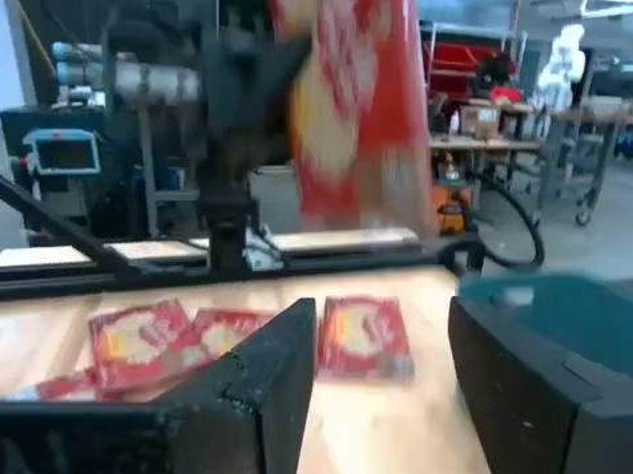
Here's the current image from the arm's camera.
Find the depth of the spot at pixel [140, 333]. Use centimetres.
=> Roughly 48.7 cm.
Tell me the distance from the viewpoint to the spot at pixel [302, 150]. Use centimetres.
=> Around 21.8 cm.
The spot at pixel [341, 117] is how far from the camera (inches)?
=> 7.3 in or so.
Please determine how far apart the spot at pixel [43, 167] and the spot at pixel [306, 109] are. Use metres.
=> Straight line: 2.414 m.
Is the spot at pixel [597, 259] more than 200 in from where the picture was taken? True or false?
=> False
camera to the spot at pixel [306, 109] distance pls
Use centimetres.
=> I'd estimate 20.7 cm.
